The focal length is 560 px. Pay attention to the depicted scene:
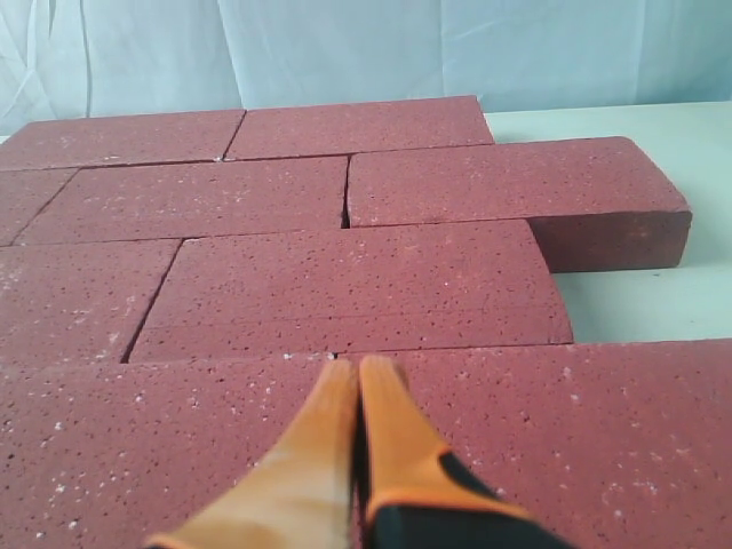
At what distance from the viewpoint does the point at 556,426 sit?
25.0cm

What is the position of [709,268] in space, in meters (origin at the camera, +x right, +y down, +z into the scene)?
(0.247, 0.013, 0.406)

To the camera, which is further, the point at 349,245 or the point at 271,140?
the point at 271,140

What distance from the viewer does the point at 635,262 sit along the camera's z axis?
406 mm

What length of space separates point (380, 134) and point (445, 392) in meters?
0.303

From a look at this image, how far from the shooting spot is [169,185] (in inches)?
18.24

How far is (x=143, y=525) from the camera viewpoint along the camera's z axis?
22.6 cm

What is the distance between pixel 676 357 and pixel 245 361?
8.42 inches

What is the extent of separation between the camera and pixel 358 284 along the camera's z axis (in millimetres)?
339

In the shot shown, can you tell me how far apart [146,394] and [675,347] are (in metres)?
0.262

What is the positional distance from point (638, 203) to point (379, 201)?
180mm

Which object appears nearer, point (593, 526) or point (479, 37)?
point (593, 526)

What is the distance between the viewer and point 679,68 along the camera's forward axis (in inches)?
25.51

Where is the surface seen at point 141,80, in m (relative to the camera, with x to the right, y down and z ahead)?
(-0.272, -0.207, 0.693)

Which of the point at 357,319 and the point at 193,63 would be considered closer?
the point at 357,319

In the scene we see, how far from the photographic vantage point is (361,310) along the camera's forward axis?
32.0 cm

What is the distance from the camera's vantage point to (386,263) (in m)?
0.354
